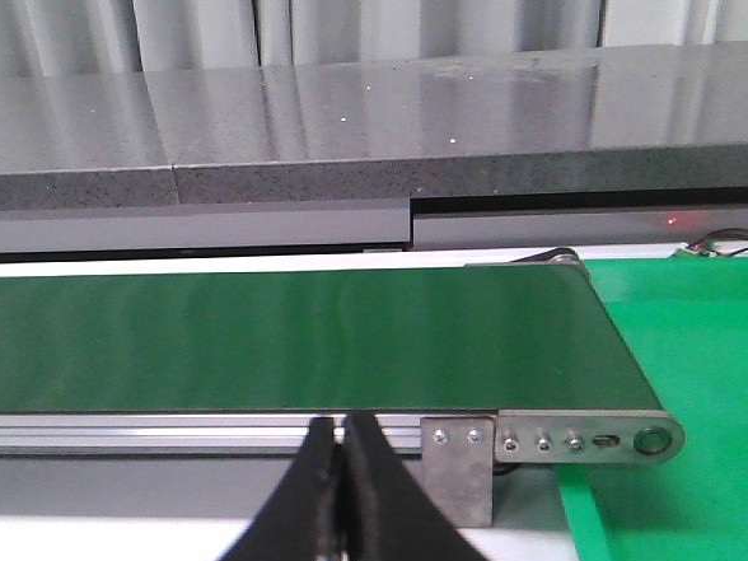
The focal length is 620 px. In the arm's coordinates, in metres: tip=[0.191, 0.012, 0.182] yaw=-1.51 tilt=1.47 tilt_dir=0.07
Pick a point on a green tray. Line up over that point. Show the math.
Green tray: pixel (685, 509)
Going straight down, the gripper lands: below the image
Offset right in the image: about 0.160 m
Offset up in the image: about 0.146 m
Image right, in the arm's axes = (cos(yaw), sin(yaw)) = (cos(-1.51), sin(-1.51)) = (0.061, -0.998)
Image up, in the arm's axes = (-sin(yaw), cos(yaw)) = (0.998, 0.061)
Move = offset right * image right + offset up * image up = 0.160 * (0.061, -0.998) + 0.146 * (0.998, 0.061) = (0.155, -0.151) m
Goal = tip + move = (0.191, 0.012) + (0.155, -0.151) = (0.346, -0.139) m
Length of the move = sqrt(0.155^2 + (-0.151)^2) = 0.216 m
Lined up before moving (within 0.02 m)? 0.216 >= 0.02, so no
